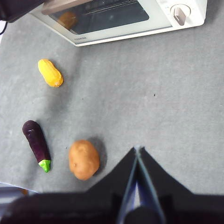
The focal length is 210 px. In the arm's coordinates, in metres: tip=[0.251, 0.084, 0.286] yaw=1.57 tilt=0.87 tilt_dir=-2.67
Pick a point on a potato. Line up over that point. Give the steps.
Potato: pixel (83, 160)
Where the gripper would land: (215, 179)
Error right in the image ≈ -0.256 m
Error up in the image ≈ 0.042 m
Image right, in the arm's axes = (cos(yaw), sin(yaw)) = (cos(1.57), sin(1.57)) = (0.001, 1.000)
Image up, in the arm's axes = (-sin(yaw), cos(yaw)) = (-1.000, 0.001)
Move = error right * image right + error up * image up = -0.256 * (0.001, 1.000) + 0.042 * (-1.000, 0.001) = (-0.042, -0.256) m
New position = tip + move = (0.251, 0.084) + (-0.042, -0.256) = (0.209, -0.172) m
Distance to move = sqrt((-0.042)^2 + (-0.256)^2) = 0.259 m
Lined up before the move (within 0.02 m)? 0.259 >= 0.02, so no
